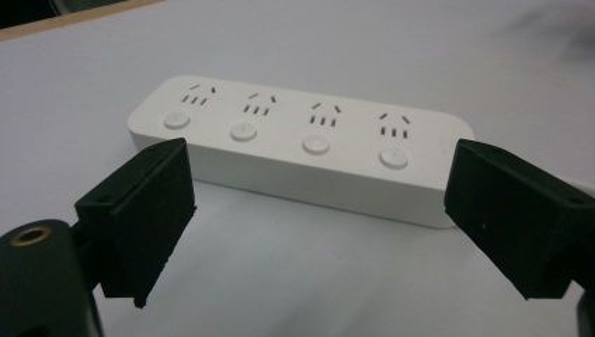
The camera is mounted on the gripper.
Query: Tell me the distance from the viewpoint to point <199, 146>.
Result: I'd say 16.9cm.
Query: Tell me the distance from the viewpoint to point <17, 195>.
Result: I'd say 18.1cm.
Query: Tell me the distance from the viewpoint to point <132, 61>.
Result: I'd say 29.8cm.
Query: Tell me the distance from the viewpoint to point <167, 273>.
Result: I'd say 14.9cm.
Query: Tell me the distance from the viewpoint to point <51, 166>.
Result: I'd say 19.8cm.
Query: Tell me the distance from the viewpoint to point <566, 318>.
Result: I'd say 13.6cm.
